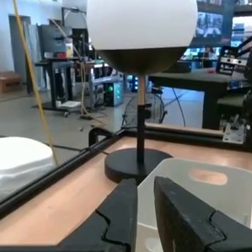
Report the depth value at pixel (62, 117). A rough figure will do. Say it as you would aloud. one hundred seventy-four inches
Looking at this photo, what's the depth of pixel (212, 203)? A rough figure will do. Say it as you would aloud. fifteen inches
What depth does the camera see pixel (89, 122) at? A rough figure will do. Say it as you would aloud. one hundred sixty-one inches
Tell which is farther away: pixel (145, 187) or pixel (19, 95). pixel (19, 95)
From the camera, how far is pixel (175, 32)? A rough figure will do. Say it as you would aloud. eighteen inches
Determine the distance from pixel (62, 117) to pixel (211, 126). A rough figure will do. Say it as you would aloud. one hundred forty-one inches
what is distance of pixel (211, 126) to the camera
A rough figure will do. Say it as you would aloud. forty-five inches
